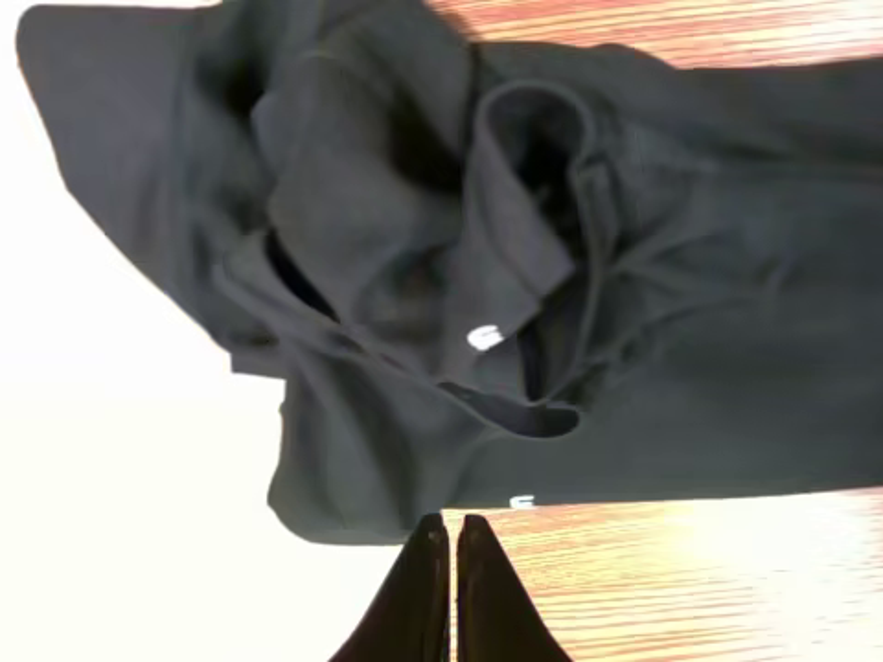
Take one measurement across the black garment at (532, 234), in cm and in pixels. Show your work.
Real span ≈ 19.5 cm
Opposite edges: (532, 45), (532, 499)
Apparent span = 499 − 45 = 454 px
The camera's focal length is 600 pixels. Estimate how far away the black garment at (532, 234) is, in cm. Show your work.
Depth = focal length × real span ÷ apparent span = 600 × 19.5 ÷ 454 = 25.8 cm
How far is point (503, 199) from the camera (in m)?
0.160
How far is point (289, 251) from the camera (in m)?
0.167
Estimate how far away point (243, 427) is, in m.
0.271
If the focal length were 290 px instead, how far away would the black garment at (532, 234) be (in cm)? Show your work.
Depth = focal length × real span ÷ apparent span = 290 × 19.5 ÷ 454 = 12.5 cm
